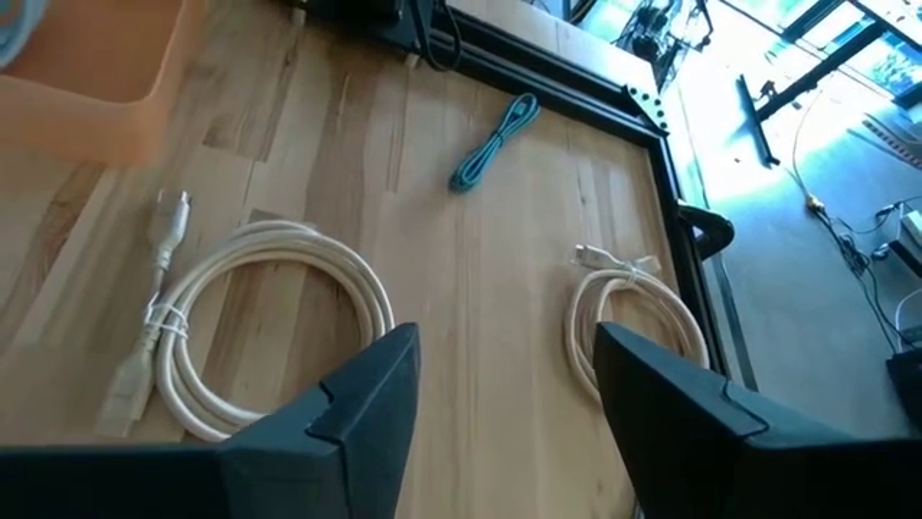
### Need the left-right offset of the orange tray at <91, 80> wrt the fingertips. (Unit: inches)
left: 10.6 in

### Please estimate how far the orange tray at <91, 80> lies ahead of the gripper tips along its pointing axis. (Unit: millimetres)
approx. 242 mm

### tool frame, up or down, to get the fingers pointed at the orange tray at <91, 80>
up

